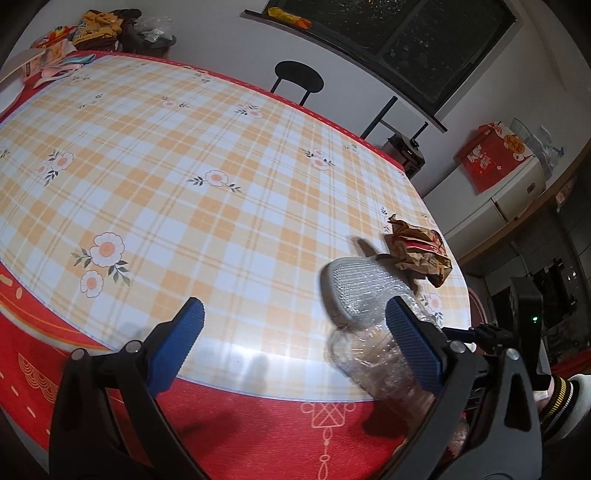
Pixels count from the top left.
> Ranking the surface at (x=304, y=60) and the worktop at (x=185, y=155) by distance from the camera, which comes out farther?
The surface at (x=304, y=60)
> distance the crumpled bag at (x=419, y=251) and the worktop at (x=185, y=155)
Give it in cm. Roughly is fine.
About 35 cm
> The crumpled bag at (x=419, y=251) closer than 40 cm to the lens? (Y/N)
Y
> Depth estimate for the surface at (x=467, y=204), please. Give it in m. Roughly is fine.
About 1.31 m
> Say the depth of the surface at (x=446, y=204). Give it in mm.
About 1506 mm
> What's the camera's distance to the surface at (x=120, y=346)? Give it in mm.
About 131 mm
